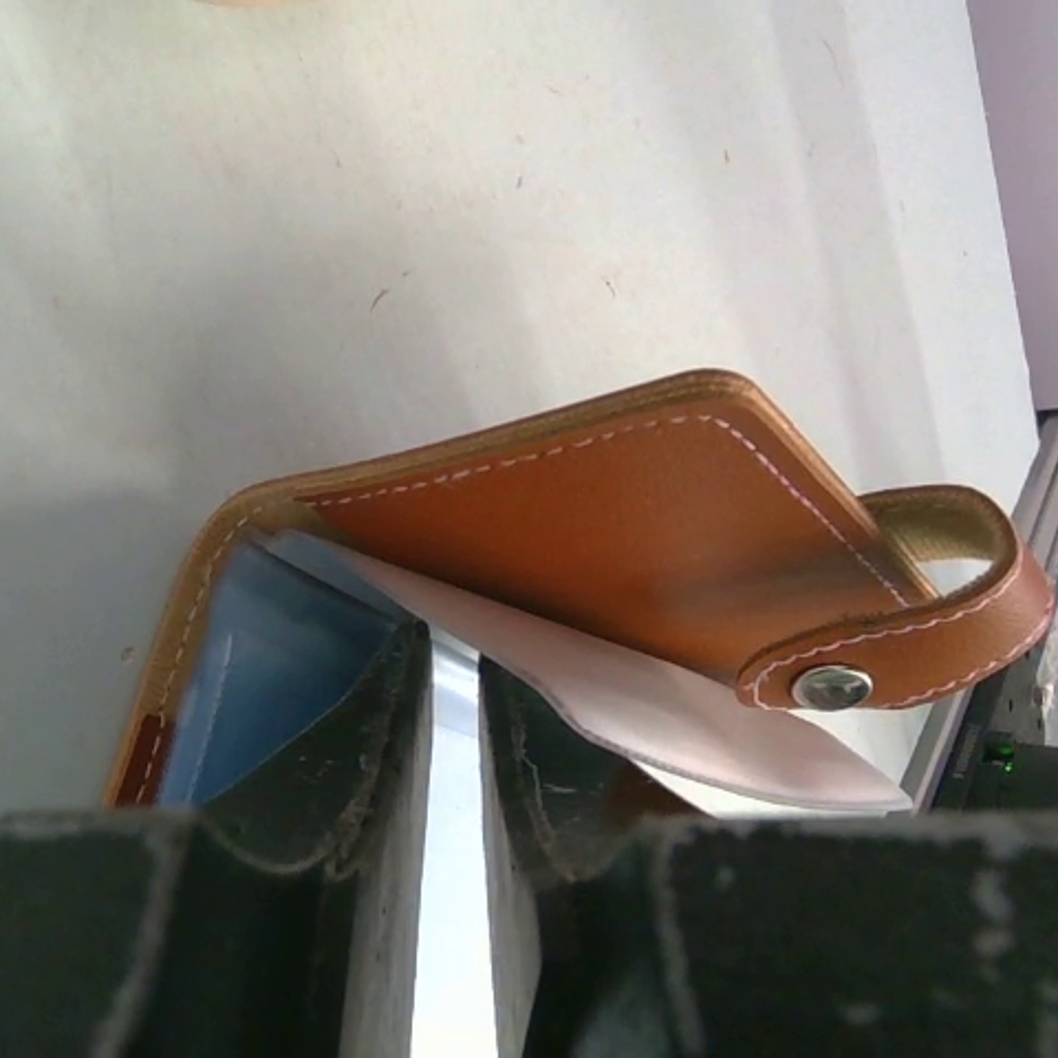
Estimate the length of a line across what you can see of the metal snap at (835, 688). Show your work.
Physical size ≈ 1.0 cm
Opposite edges: (792, 688), (871, 688)
Size in the image = 871 - 792 = 79 px
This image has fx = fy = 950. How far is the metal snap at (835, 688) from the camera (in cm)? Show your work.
Distance from the camera = focal length * physical size / size in the image = 950 * 1.0 / 79 = 12.0 cm
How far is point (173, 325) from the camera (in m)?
0.128
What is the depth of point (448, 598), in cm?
12.1
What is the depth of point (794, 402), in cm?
27.8
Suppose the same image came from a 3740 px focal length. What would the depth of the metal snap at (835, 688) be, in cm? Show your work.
Distance from the camera = focal length * physical size / size in the image = 3740 * 1.0 / 79 = 47.3 cm
